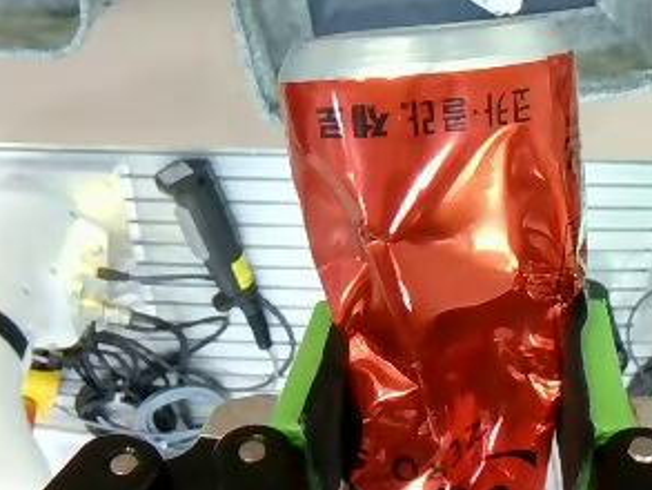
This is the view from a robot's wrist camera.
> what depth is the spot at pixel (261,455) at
0.112 m or so.
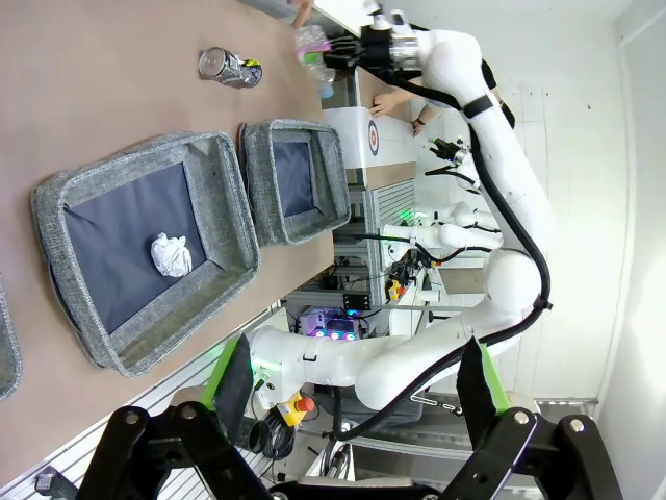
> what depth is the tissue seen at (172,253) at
0.522 m or so.
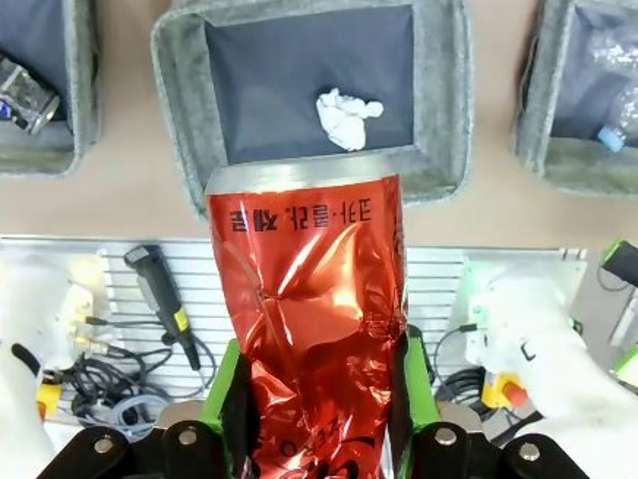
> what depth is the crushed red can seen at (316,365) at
0.135 m or so.
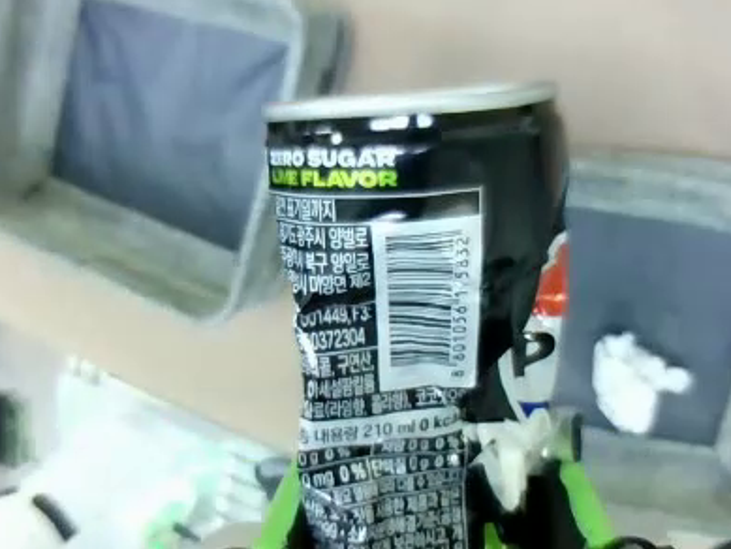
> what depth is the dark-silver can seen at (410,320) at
0.106 m or so.
